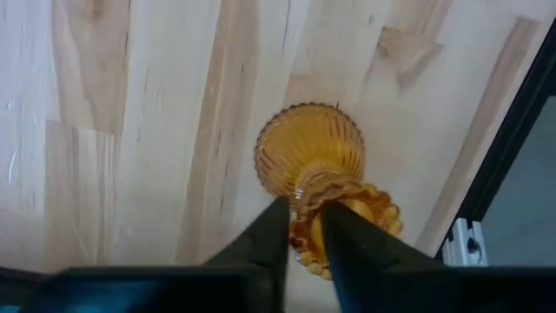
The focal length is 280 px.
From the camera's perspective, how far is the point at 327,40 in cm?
15.0

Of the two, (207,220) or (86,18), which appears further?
(207,220)

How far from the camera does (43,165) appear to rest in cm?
16.1

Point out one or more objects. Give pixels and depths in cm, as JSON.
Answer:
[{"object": "amber holder", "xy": [321, 174], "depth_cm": 11.6}]

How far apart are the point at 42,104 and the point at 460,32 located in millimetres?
232

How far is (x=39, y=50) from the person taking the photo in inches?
5.64

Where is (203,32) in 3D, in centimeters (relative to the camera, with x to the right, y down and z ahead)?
(-4.0, -6.6, 14.5)

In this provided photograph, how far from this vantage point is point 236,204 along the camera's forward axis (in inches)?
6.92

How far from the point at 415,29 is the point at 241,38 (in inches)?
3.69

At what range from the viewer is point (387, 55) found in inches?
6.05

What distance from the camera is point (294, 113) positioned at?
0.505 ft

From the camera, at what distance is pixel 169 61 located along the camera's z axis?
0.15m

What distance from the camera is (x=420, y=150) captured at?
0.17 metres

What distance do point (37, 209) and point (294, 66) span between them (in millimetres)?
175

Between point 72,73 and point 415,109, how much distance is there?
19.1cm

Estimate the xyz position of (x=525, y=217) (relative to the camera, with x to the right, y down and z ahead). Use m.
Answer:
(0.167, 0.040, 0.189)
